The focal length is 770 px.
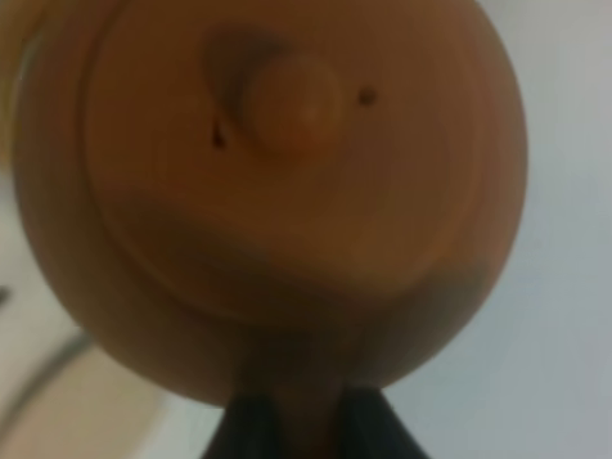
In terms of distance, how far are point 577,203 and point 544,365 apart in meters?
0.098

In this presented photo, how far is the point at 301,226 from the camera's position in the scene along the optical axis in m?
0.113

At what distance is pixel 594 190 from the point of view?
45.0cm

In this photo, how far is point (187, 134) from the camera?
113mm

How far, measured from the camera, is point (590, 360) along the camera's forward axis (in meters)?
0.459

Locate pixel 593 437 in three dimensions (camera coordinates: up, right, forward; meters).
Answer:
(-0.120, 0.166, 0.461)

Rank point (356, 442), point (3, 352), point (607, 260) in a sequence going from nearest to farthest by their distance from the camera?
point (356, 442) → point (3, 352) → point (607, 260)

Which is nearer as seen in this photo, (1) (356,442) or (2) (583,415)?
(1) (356,442)

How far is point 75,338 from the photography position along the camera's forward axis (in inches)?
11.01

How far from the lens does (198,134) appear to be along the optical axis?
0.113 meters

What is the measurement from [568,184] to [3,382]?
32.8 centimetres

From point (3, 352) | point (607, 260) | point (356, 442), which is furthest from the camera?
point (607, 260)

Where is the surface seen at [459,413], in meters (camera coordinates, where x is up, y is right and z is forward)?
(-0.114, 0.095, 0.489)

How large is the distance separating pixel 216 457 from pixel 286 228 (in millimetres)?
35

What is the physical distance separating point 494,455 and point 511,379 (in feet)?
0.161

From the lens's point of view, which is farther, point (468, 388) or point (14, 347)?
point (468, 388)

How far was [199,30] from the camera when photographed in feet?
0.375

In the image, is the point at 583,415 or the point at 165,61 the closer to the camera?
the point at 165,61

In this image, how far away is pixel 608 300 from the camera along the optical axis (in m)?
0.453

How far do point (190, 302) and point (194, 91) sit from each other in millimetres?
31

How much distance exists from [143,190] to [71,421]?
21.2 centimetres

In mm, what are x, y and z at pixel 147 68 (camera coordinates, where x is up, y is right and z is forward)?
(24, -23, 114)

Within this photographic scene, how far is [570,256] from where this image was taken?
1.506 feet
